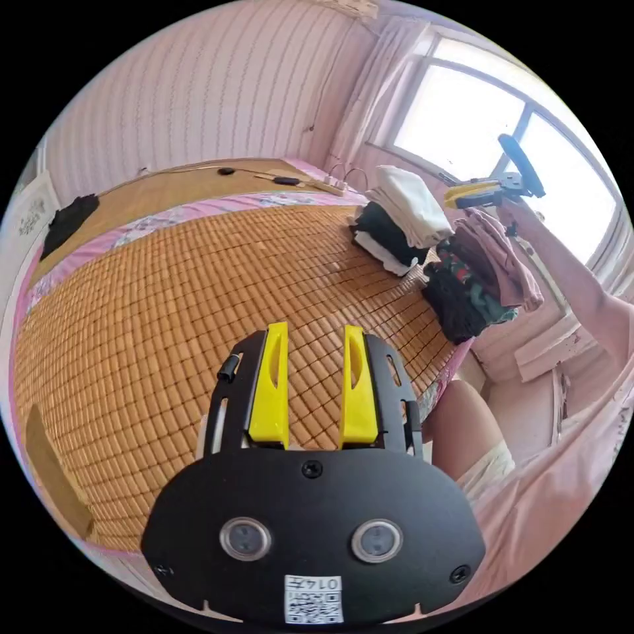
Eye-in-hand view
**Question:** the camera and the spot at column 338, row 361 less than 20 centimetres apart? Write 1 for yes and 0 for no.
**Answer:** 0

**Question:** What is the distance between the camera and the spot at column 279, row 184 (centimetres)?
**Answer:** The depth of the spot at column 279, row 184 is 92.5 centimetres.

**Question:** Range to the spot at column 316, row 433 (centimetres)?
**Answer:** The spot at column 316, row 433 has a depth from the camera of 29.8 centimetres.

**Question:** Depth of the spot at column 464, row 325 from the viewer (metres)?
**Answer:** From the viewpoint of this photo, the spot at column 464, row 325 is 0.500 metres away.

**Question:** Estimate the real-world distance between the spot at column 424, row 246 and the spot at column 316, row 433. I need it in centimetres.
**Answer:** Straight-line distance, the spot at column 424, row 246 to the spot at column 316, row 433: 61.4 centimetres.

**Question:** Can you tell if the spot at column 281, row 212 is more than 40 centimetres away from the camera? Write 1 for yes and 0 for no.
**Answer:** 1

